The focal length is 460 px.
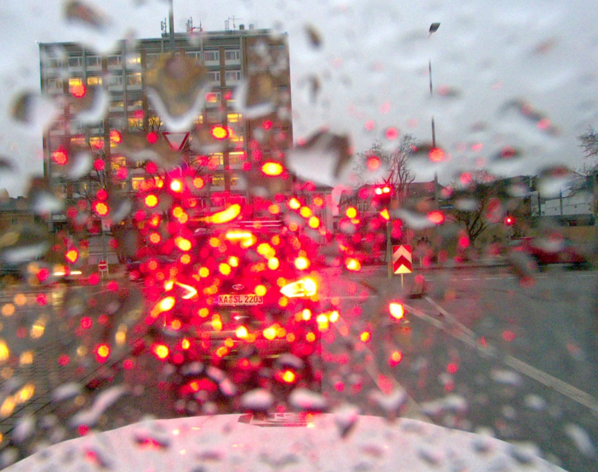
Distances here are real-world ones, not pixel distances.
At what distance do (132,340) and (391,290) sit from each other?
7.73m

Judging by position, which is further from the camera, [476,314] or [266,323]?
[476,314]

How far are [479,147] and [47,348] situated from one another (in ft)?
35.3

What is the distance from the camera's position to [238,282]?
481 centimetres

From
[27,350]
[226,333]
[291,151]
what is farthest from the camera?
[291,151]

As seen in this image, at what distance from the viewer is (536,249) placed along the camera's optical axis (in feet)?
69.7

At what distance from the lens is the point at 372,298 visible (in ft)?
41.5

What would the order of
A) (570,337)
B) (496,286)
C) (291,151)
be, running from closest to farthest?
(570,337) < (496,286) < (291,151)

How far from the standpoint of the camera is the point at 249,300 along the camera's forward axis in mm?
4785

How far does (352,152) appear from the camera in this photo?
51.9 feet

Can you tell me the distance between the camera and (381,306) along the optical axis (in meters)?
12.6

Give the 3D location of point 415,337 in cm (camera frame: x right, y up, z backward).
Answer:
(304, -267, -1235)

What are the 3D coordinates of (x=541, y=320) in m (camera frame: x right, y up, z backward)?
(4.31, -1.50, -8.53)

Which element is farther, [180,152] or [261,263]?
[180,152]

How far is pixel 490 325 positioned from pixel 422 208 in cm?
491

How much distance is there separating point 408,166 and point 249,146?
5.71 metres

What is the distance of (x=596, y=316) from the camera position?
884 cm

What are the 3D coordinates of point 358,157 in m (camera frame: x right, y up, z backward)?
(1.99, 2.63, -15.81)

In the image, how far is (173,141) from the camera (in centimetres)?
1255

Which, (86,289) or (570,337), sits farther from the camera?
(86,289)

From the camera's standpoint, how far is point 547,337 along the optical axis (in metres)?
7.13

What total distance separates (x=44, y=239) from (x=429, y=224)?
6503 centimetres

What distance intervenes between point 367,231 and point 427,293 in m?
2.28
